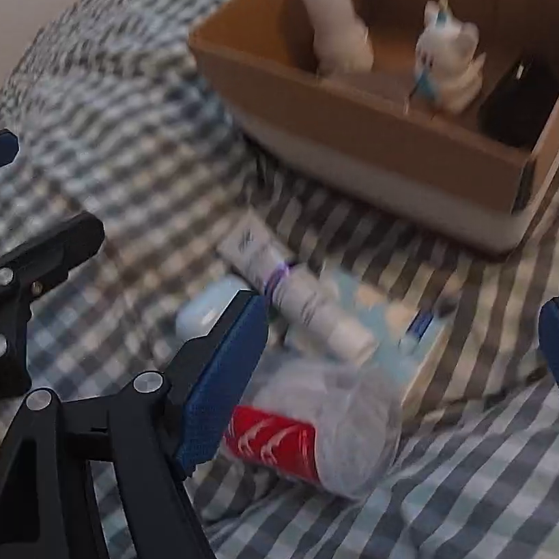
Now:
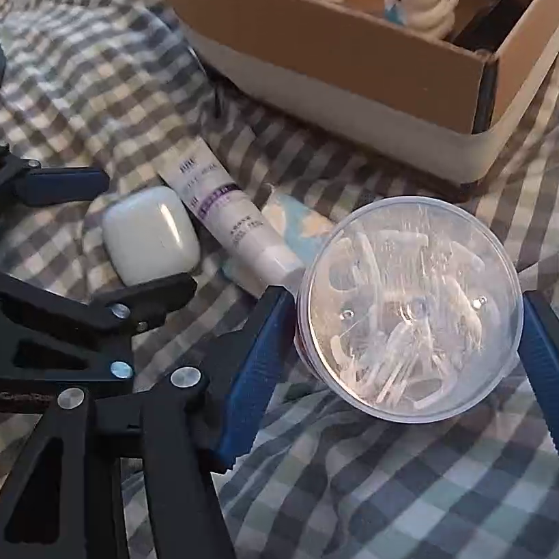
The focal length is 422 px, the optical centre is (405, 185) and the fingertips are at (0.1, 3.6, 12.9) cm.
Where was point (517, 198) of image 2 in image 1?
[551, 262]
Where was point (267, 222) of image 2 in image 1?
[331, 297]
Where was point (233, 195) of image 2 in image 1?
[296, 271]
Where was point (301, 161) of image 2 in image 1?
[346, 229]
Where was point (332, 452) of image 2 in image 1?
[405, 503]
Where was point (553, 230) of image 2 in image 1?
out of view
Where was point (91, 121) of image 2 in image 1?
[139, 198]
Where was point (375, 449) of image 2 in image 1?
[444, 496]
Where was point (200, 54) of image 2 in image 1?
[238, 124]
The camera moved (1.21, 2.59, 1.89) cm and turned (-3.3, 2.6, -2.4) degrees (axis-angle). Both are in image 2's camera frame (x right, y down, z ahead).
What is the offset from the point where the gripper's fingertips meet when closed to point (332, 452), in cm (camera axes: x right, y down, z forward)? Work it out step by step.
Match in image 1: (405, 503)
Lens distortion: too large to triangulate
Estimated depth: about 11.4 cm
Right of the camera: about -2.3 cm
Down from the camera: about 8.6 cm
From the fingertips = (right, down, depth) - fingertips = (-2.3, 8.6, 11.4) - (0.1, 3.6, 12.9) = (-2.4, 5.0, -1.5) cm
Between the fingers? no
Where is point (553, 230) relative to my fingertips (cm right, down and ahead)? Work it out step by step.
Match in image 1: out of view, so can't triangulate
Estimated depth: about 19.6 cm
Right of the camera: about 7.2 cm
Down from the camera: about 2.2 cm
From the fingertips = (right, down, depth) - fingertips = (7.2, 2.2, 19.6) - (0.1, 3.6, 12.9) = (7.1, -1.4, 6.7) cm
Between the fingers? no
